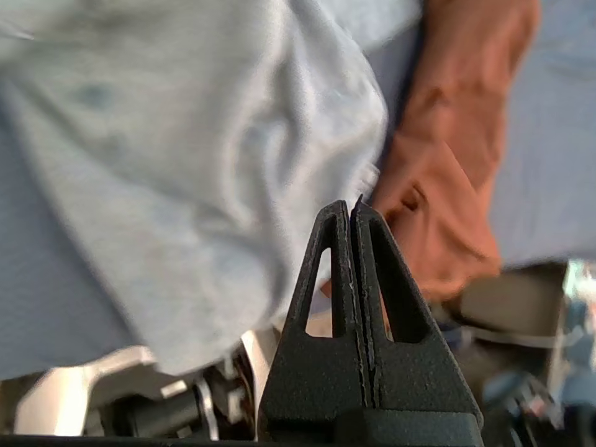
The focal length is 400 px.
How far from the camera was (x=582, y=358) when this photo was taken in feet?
3.845

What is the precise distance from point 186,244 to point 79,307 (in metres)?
0.081

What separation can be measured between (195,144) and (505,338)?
139.6cm

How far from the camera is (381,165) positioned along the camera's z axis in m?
0.426

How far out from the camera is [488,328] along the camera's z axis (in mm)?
1372

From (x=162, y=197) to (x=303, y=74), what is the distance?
13.4 cm

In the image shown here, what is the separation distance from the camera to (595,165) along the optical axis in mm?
795

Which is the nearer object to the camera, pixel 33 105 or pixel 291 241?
pixel 33 105

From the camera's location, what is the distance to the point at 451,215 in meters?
0.447

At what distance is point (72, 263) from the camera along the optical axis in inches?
9.43

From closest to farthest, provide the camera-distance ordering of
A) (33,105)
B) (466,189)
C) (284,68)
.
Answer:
1. (33,105)
2. (284,68)
3. (466,189)

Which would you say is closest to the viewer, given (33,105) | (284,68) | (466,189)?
(33,105)

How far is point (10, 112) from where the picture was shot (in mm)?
204

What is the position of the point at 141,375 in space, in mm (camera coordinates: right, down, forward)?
(-245, 238, 633)

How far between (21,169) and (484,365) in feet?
4.810

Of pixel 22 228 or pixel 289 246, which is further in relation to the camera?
pixel 289 246

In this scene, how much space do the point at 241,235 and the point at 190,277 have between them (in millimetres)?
53

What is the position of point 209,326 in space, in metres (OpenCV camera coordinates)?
(-0.060, 0.070, 0.274)

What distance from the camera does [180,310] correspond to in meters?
0.254

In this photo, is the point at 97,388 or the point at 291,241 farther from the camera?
the point at 97,388

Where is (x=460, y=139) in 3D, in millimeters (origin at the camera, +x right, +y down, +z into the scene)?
(176, -91, 428)

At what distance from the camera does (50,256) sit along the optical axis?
231 millimetres

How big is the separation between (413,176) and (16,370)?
360mm
